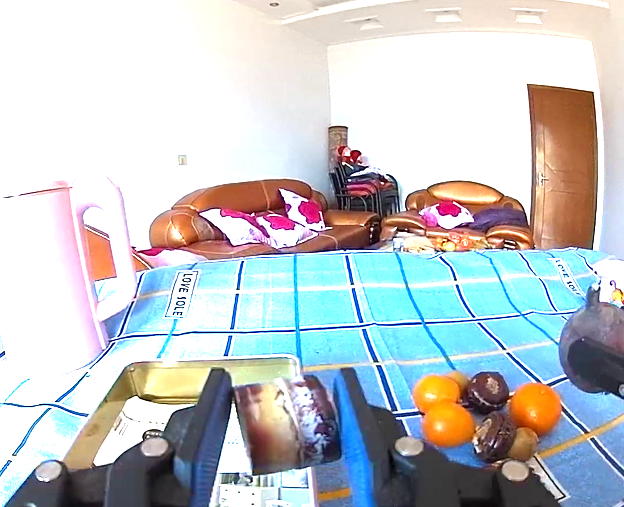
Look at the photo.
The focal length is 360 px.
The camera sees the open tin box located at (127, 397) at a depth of 258 millimeters.
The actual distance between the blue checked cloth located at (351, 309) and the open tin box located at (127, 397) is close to 283 millimeters.
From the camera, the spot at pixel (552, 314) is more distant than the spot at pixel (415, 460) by 363 millimeters.
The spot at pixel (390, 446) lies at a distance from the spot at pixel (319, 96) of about 4782 millimeters.
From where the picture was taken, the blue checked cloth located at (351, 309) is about 447 millimeters away.
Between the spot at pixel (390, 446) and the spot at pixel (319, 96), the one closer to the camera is the spot at pixel (390, 446).
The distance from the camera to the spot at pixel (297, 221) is 3073 millimeters.
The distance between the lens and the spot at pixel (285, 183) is 3499 millimeters.
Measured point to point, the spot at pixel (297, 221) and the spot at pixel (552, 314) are 2705 millimeters apart.
